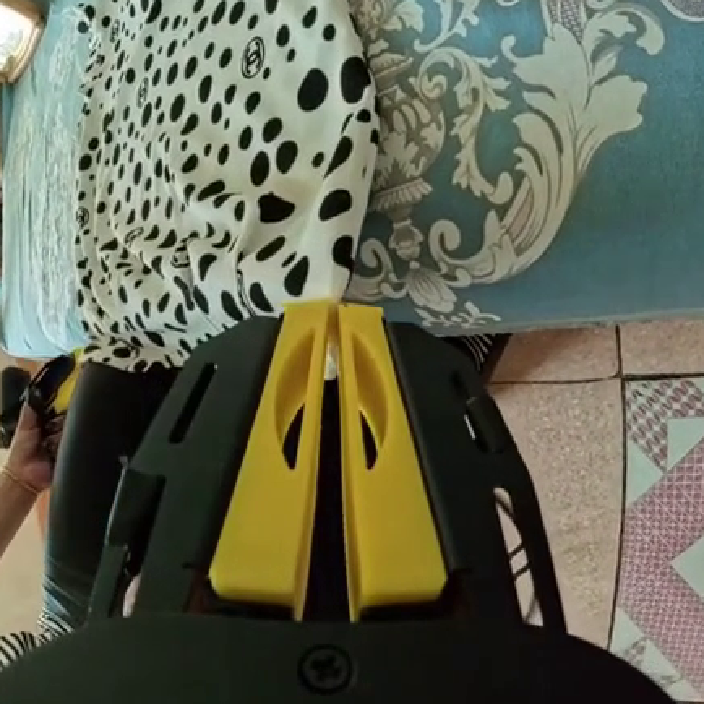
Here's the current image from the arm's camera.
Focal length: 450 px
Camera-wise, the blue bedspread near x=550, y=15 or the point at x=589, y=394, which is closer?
the blue bedspread near x=550, y=15
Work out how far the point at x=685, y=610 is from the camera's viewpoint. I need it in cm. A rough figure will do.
83 cm
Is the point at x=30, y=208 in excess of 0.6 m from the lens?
yes
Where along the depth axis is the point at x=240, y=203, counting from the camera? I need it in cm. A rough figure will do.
46 cm
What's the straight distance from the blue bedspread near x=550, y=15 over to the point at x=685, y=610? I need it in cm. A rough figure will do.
123 cm
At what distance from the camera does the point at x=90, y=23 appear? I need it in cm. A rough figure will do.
77 cm
